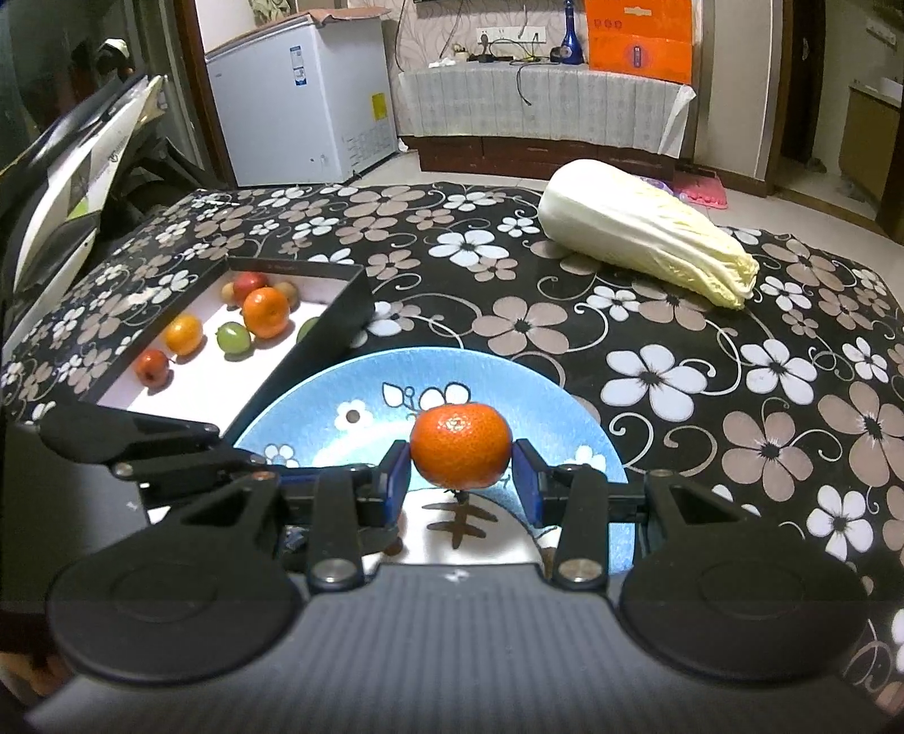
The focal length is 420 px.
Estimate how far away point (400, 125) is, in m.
2.084
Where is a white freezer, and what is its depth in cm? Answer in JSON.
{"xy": [305, 101], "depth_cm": 155.8}
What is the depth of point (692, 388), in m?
0.245
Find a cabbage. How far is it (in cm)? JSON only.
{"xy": [643, 235], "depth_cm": 30.5}
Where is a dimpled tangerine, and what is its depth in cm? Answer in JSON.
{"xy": [460, 445], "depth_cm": 13.2}
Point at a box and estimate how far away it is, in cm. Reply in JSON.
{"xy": [237, 372], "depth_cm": 29.1}
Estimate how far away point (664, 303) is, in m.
0.311
